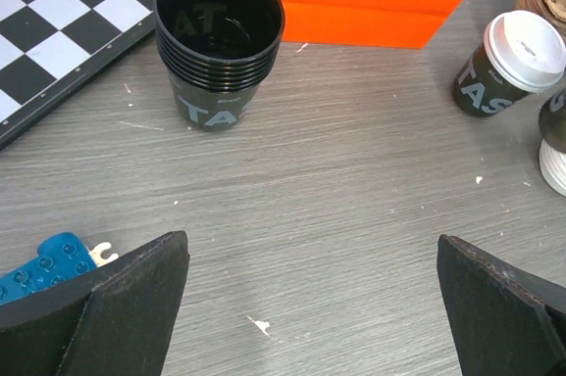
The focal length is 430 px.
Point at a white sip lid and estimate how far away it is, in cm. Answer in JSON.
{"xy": [522, 40], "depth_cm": 40.6}
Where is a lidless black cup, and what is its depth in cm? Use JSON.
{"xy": [219, 9], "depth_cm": 33.6}
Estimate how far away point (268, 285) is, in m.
0.364
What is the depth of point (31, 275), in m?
0.276
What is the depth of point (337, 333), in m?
0.366
